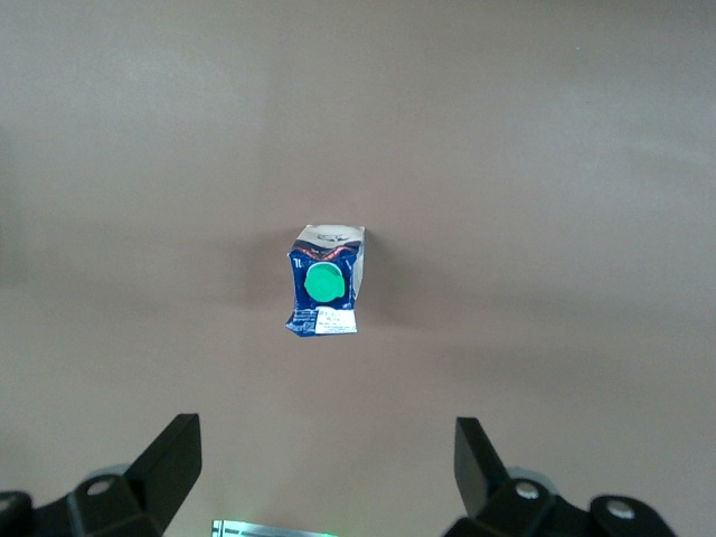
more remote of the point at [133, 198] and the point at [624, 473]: point at [624, 473]
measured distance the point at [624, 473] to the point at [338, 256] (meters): 0.568
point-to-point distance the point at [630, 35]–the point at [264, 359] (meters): 0.602
